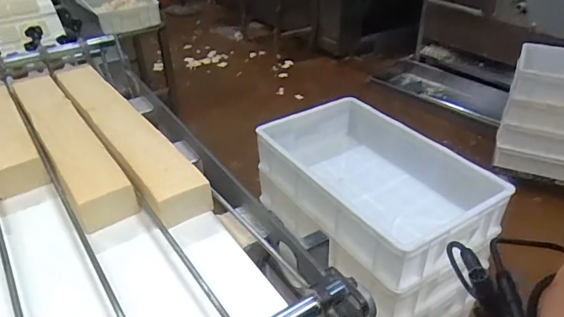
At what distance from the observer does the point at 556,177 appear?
2278 millimetres

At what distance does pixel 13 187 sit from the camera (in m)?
0.71

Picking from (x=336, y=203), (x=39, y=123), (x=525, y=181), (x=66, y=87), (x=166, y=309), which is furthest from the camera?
(x=525, y=181)

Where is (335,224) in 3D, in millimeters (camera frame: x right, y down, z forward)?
(145, 180, 1227)

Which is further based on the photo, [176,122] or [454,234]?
[454,234]

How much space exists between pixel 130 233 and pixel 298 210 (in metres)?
0.78

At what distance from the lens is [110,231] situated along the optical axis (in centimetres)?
63.8

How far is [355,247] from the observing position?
4.034 feet

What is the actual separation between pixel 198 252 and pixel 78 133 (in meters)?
0.32

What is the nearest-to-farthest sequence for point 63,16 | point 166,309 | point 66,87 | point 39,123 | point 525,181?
point 166,309
point 39,123
point 66,87
point 63,16
point 525,181

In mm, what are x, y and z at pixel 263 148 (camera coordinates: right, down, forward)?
(-60, -32, 1431)

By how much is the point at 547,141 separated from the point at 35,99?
7.385 ft

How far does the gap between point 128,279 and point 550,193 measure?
229.7 centimetres

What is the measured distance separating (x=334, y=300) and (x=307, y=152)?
105.2 centimetres

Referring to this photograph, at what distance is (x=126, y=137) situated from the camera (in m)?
0.76

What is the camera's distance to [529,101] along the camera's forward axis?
215.7cm

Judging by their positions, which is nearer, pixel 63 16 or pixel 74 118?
pixel 74 118

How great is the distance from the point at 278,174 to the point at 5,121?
0.77 metres

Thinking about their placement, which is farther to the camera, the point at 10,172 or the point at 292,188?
the point at 292,188

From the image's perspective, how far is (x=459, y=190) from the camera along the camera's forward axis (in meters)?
1.29

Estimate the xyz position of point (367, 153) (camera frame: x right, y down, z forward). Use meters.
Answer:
(0.289, -0.016, 1.516)

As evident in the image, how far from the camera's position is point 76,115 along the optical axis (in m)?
0.83

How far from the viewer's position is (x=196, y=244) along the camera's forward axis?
25.62 inches
